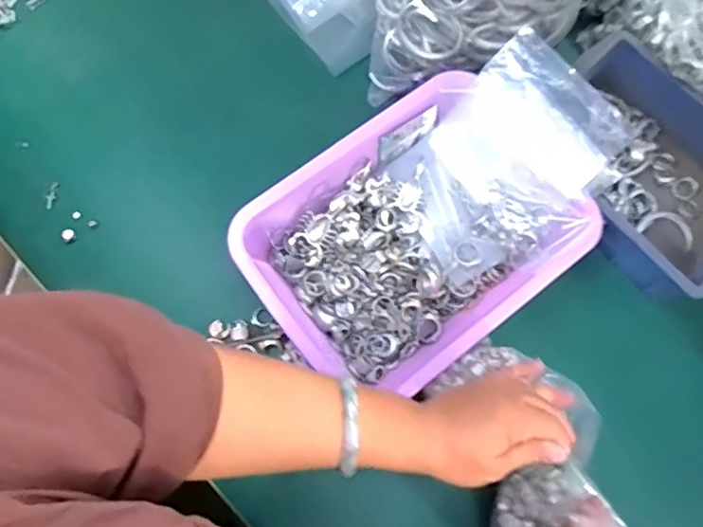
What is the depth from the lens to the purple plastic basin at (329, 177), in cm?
54.4
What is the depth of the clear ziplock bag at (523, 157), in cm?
54.5
